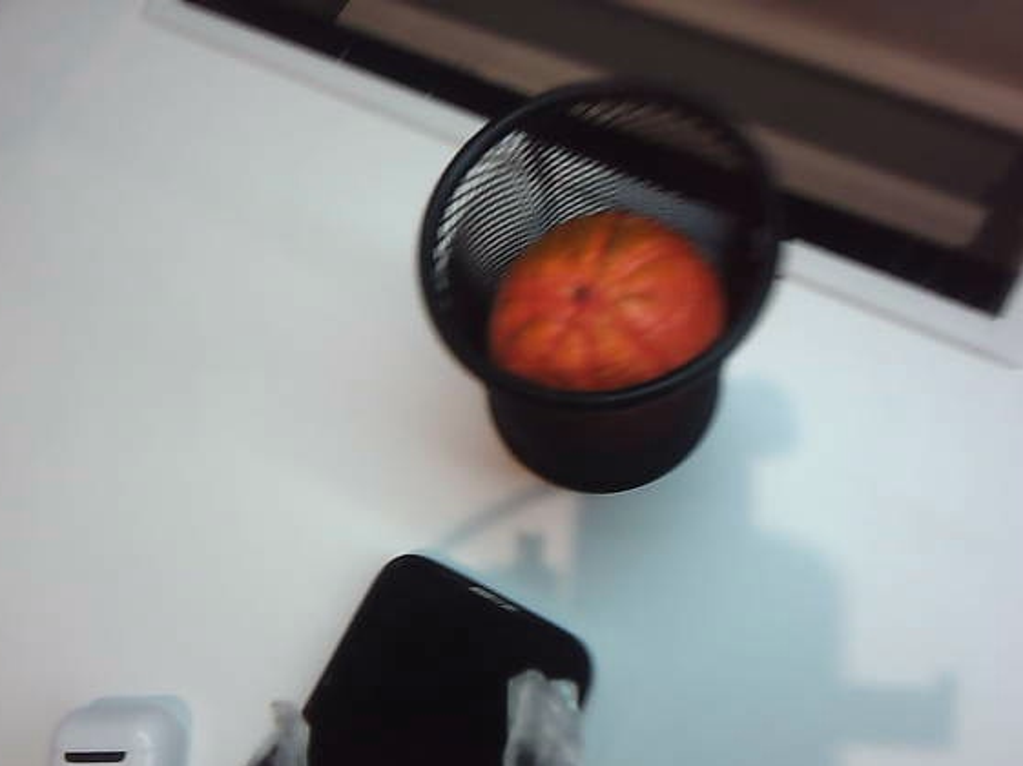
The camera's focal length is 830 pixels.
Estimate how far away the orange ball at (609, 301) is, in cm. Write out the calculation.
Real size ≈ 6.1 cm
Edges: (489, 331), (715, 275)
Apparent size = sqrt((715 - 489)^2 + (331 - 275)^2) = 233 px
Distance = focal length * real size / apparent size = 830 * 6.1 / 233 = 21.7 cm
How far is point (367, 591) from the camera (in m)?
0.279
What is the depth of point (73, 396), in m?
0.337
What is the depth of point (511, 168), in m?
0.221
